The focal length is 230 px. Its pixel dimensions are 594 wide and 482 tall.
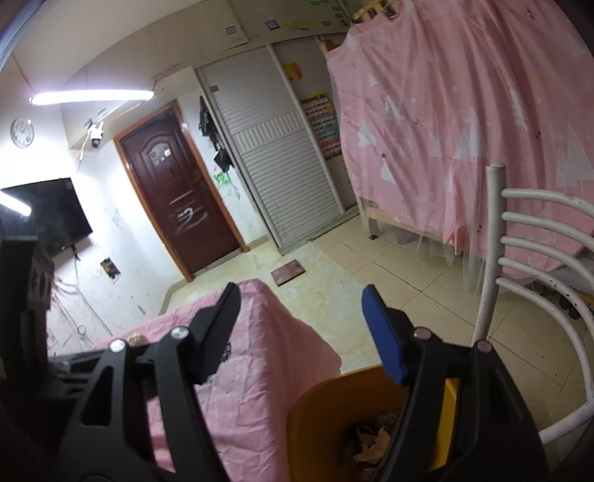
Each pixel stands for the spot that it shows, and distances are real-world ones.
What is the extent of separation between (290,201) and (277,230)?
309mm

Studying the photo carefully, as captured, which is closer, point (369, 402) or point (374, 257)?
point (369, 402)

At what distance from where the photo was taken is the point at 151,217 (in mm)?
2276

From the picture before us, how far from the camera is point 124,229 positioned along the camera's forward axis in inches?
80.93

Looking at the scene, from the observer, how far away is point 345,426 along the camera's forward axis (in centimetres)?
31.8

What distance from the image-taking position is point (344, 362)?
37.82 inches

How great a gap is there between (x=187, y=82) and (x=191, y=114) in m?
0.413

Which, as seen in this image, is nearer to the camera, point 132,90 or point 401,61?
point 401,61

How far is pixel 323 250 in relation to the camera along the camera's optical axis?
204.8 centimetres

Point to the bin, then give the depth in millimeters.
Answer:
[319, 419], 268 millimeters

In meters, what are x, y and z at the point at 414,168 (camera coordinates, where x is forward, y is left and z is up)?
(1.117, -0.627, 0.359)

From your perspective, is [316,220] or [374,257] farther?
[316,220]

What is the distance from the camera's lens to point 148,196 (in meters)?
2.277

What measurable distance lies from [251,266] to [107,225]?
1641 mm

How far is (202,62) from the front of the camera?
1493 millimetres

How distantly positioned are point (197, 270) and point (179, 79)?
2.231 m

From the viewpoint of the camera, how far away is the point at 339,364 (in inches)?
18.14

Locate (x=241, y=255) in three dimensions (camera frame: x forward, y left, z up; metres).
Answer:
(2.707, 0.719, -0.263)
